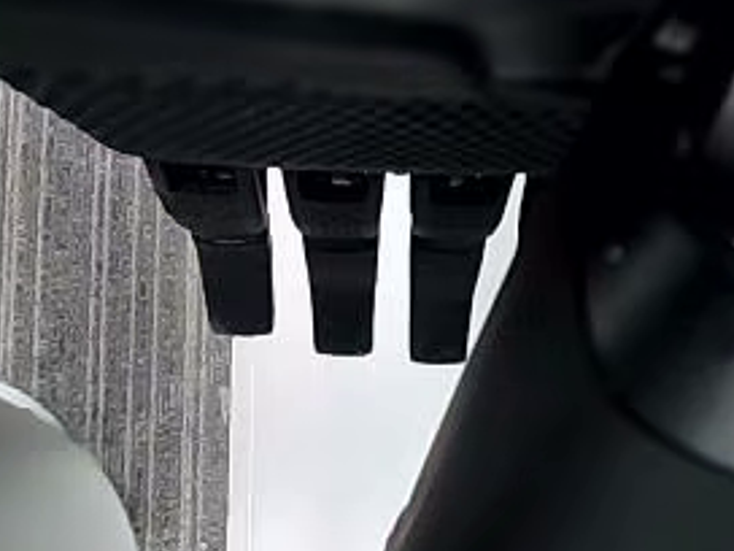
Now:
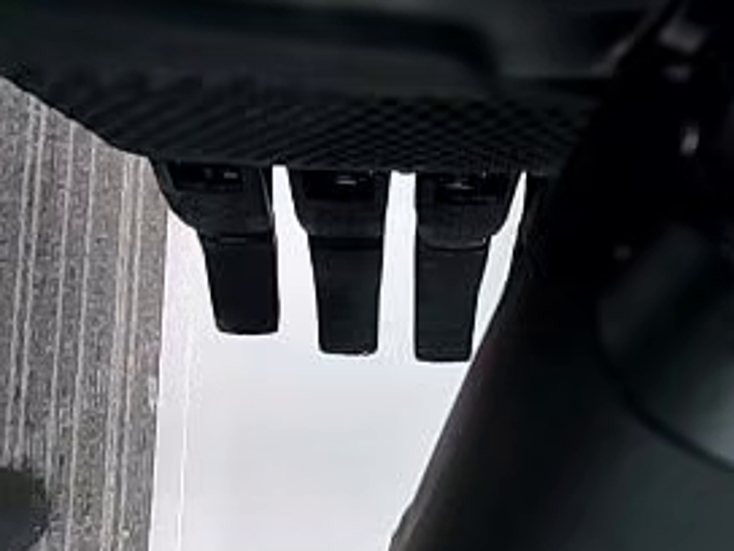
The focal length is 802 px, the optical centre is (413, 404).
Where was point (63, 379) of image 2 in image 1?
[138, 394]
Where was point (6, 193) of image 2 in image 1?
[78, 214]
